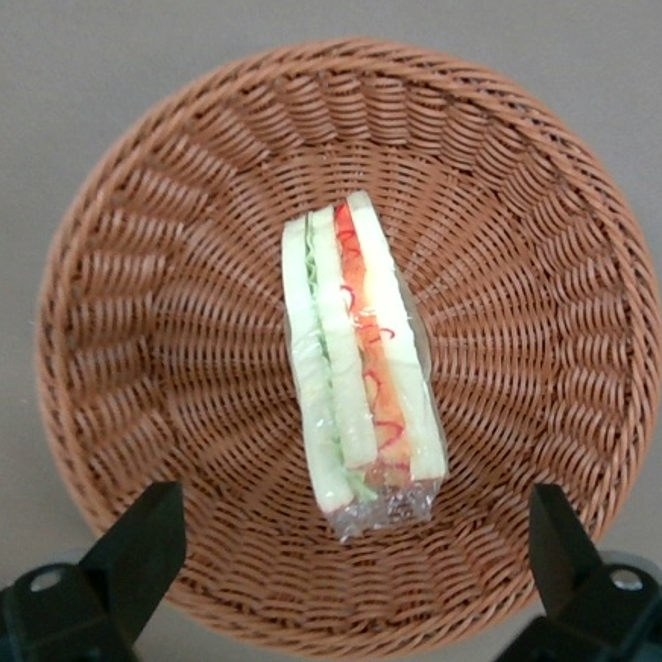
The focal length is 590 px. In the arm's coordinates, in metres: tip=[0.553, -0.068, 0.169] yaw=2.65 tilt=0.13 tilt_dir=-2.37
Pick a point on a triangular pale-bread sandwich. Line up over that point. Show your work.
Triangular pale-bread sandwich: at (362, 366)
Spot straight below the gripper: (364, 454)
Gap right in the picture ≈ 0.000 m
Gap up in the picture ≈ 0.028 m
Picture right, in the arm's axes = (cos(yaw), sin(yaw)) = (cos(2.65), sin(2.65)) = (-0.882, 0.472)
Picture up, in the arm's axes = (-sin(yaw), cos(yaw)) = (-0.472, -0.882)
Move = gap right * picture right + gap up * picture up = 0.000 * (-0.882, 0.472) + 0.028 * (-0.472, -0.882) = (-0.013, -0.025) m
New position = tip + move = (0.553, -0.068) + (-0.013, -0.025) = (0.540, -0.093) m
Distance to move = sqrt((-0.013)^2 + (-0.025)^2) = 0.028 m
Lined up to begin with (within 0.02 m)? 0.028 >= 0.02, so no
